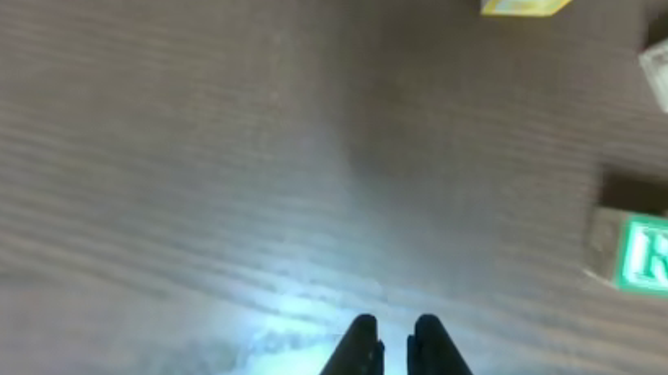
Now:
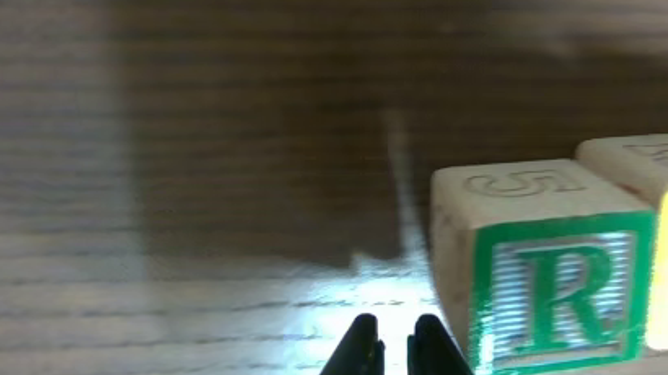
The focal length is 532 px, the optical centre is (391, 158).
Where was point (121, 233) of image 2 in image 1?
[451, 201]
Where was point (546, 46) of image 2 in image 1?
[655, 162]
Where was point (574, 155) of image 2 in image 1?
[661, 216]
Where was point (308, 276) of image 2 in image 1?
[526, 244]
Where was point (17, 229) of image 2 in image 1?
[409, 188]
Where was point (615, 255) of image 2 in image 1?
out of view
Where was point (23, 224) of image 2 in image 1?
[412, 186]
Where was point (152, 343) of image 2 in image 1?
[445, 259]
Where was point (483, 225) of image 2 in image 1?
[630, 216]
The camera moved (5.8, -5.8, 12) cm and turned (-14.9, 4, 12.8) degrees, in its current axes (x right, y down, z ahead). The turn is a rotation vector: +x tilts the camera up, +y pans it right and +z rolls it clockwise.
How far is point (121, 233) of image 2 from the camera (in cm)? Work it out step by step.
In image 1: (451, 201)
Lens distortion: small
Corrected for the turn = (451, 201) rotated by (14.9, -4, -12.8) degrees = (407, 52)
Parallax in x = 407 - 121 = 286 px
Pixels from centre = 407 - 391 = 16 px
Depth = (focal length · move right - pixels from centre · move ahead) / parallax = (532 · 5.8 - 16 · 12) / 286 = (3085.6 - 192) / 286 = 2893.6 / 286 = 10.1 cm
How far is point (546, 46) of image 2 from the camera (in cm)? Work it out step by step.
In image 1: (655, 162)
Lens distortion: small
Corrected for the turn = (655, 162) rotated by (14.9, -4, -12.8) degrees = (600, -33)
Parallax in y = -33 - 46 = -79 px
Pixels from centre = -33 - 158 = -191 px
Depth = (focal length · move down - pixels from centre · move ahead) / parallax = (532 · (-5.8) - (-191) · 12) / (-79) = (-3085.6 - (-2292)) / (-79) = -793.6 / (-79) = 10.0 cm
